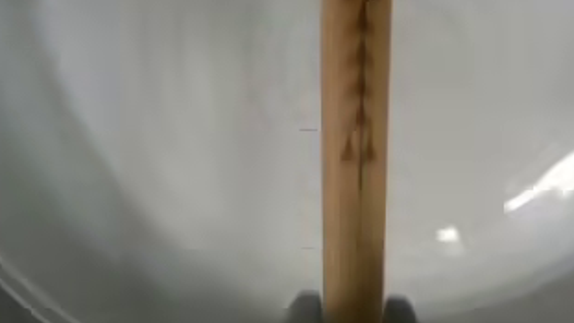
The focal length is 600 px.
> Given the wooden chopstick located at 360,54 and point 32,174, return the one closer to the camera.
the wooden chopstick located at 360,54
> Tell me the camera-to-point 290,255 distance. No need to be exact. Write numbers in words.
six inches
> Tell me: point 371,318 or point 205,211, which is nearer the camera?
point 371,318
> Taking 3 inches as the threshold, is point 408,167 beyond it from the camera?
yep
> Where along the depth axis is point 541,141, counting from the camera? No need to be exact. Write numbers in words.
five inches
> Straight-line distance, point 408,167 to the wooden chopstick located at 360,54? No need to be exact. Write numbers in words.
three inches
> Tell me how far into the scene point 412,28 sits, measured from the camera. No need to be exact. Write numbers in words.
five inches
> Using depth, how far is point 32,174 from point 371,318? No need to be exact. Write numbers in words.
three inches
